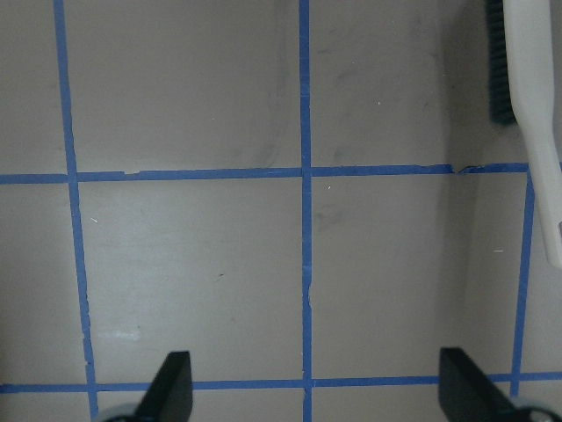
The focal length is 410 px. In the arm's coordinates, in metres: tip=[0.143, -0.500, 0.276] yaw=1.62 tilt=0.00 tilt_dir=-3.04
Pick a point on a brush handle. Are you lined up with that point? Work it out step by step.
Brush handle: at (525, 17)
Spot straight below the gripper: (295, 242)
Offset right in the image ≈ 0.204 m
Offset up in the image ≈ 0.206 m
Image right, in the arm's axes = (cos(yaw), sin(yaw)) = (cos(1.62), sin(1.62)) = (-0.049, 0.999)
Image up, in the arm's axes = (-sin(yaw), cos(yaw)) = (-0.999, -0.049)
Move = offset right × image right + offset up × image up = 0.204 × (-0.049, 0.999) + 0.206 × (-0.999, -0.049) = (-0.216, 0.194) m
Goal = tip + move = (0.143, -0.500) + (-0.216, 0.194) = (-0.073, -0.306) m
Length of the move = √((-0.216)² + 0.194²) = 0.290 m
Lined up (within 0.02 m)? 0.290 ≥ 0.02, so no
